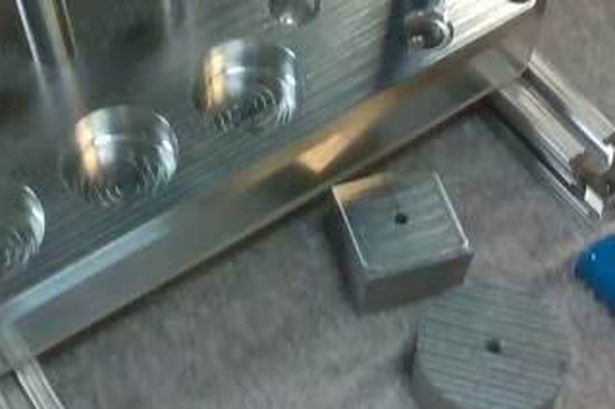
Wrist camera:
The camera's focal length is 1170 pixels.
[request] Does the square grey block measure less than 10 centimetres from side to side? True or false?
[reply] True
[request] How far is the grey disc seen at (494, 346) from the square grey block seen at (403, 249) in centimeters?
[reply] 4 centimetres
